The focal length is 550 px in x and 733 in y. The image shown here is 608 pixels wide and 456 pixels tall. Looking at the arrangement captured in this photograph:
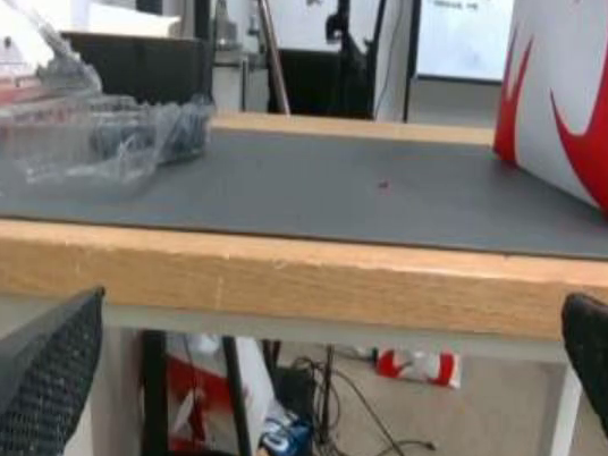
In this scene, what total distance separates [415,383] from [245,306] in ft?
5.803

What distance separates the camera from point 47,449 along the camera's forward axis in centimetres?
9.2

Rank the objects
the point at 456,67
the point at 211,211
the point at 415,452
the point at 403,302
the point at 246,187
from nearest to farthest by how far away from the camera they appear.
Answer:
1. the point at 403,302
2. the point at 211,211
3. the point at 246,187
4. the point at 415,452
5. the point at 456,67

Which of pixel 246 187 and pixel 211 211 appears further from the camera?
pixel 246 187

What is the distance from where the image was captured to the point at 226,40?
77.50 inches

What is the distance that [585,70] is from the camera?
1.205ft

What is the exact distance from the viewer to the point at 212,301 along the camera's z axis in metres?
0.252

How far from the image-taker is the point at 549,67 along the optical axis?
0.412 m

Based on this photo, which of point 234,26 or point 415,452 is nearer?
point 415,452

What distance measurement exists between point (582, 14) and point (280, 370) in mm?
1405

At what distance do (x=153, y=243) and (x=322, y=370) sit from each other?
1.585 meters

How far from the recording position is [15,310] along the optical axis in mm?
260

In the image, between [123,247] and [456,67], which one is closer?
[123,247]

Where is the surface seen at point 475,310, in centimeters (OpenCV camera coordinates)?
(7.7, 2.8, 24.8)

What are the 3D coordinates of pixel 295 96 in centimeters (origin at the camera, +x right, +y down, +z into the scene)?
(-4.6, -49.6, 287.3)

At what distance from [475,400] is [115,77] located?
153.0cm

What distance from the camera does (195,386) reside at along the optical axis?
4.085 feet

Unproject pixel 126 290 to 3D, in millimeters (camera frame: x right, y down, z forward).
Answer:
(-83, 22, 252)

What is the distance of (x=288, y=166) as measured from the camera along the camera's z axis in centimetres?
45.3

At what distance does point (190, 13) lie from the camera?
1472mm

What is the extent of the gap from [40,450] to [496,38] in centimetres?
279.1

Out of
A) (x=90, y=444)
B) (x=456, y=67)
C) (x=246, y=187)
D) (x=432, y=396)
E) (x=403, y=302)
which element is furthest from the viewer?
(x=456, y=67)

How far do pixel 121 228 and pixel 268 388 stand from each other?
1174mm
